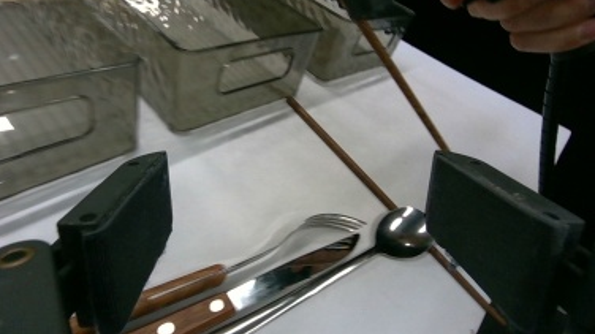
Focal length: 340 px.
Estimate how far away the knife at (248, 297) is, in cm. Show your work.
True size ≈ 1.5 cm
Endpoints: (242, 283), (254, 309)
Size in pixels = √((254 - 242)² + (309 - 283)²) = 29 px
Depth = focal length × true size / size in pixels = 340 × 1.5 / 29 = 17.6 cm
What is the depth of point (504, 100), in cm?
49.6
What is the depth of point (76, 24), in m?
0.266
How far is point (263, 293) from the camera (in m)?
0.197
